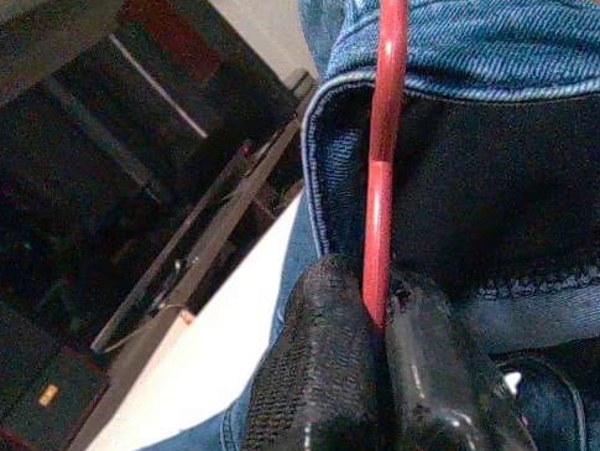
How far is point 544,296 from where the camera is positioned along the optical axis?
0.132 m

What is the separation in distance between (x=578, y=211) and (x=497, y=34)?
0.053 m

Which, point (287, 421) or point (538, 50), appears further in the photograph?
point (538, 50)

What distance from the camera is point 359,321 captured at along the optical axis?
7.0 centimetres

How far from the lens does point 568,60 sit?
0.286ft

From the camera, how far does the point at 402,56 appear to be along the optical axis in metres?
0.077

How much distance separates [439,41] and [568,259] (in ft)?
0.228

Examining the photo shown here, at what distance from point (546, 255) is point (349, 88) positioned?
2.96 inches

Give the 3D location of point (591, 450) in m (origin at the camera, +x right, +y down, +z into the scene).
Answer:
(0.113, 0.087, 0.187)

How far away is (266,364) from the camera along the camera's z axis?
6.8cm

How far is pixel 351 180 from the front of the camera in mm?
98

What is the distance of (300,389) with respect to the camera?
0.194 feet

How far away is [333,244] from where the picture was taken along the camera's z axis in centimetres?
10.1

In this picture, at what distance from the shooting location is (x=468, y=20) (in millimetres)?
95

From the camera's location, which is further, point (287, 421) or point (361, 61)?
point (361, 61)

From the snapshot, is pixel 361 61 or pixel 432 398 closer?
pixel 432 398

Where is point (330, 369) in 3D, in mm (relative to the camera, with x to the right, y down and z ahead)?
(4, 18, 61)

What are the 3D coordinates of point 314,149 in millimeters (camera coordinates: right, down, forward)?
(3, -14, 95)
